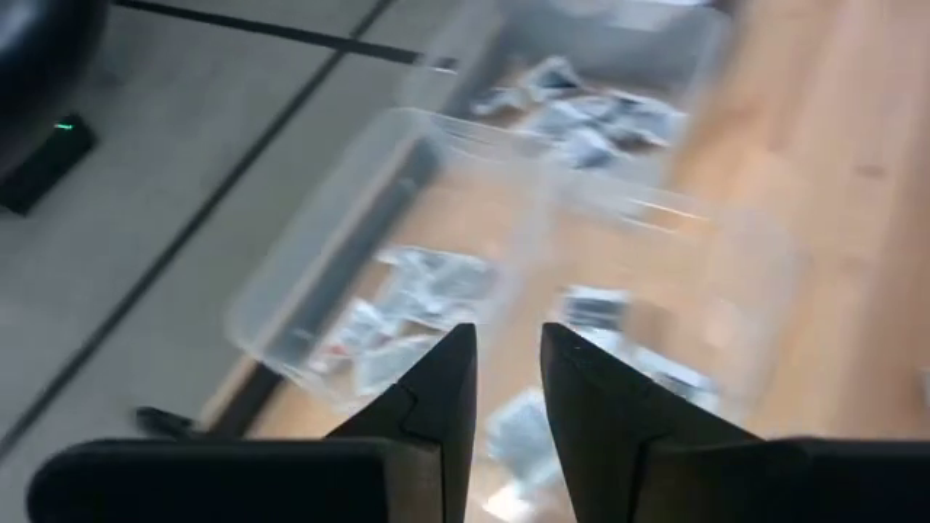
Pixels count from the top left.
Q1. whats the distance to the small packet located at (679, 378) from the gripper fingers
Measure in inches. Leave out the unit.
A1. 8.0

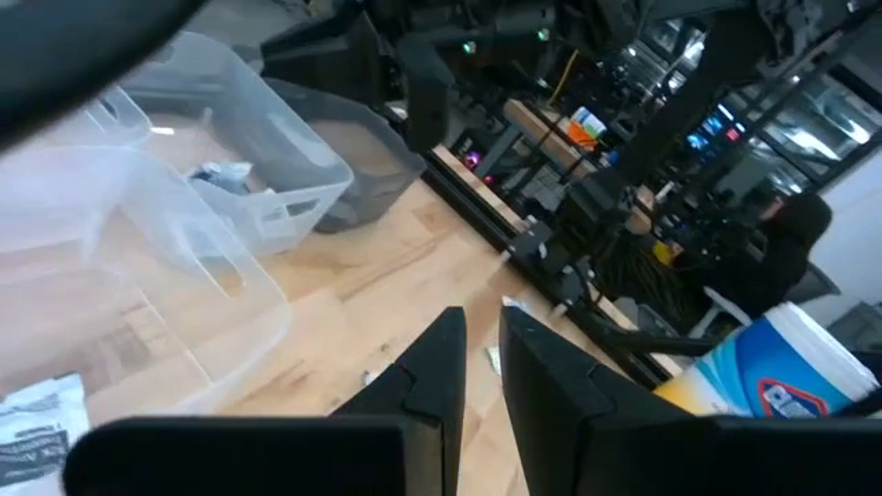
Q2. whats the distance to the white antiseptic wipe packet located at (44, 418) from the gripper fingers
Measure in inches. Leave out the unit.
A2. 8.4

